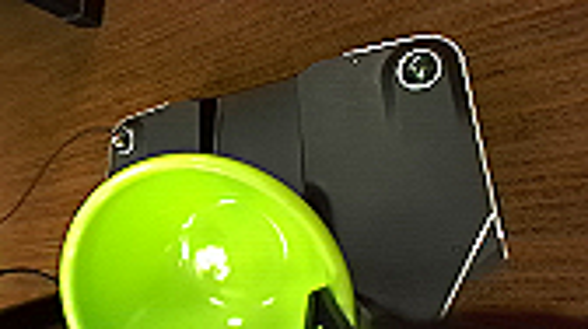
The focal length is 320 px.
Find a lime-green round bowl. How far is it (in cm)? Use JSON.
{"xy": [246, 243], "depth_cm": 15.5}
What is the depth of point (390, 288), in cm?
38.9
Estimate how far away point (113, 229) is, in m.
0.144
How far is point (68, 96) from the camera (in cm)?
99.8
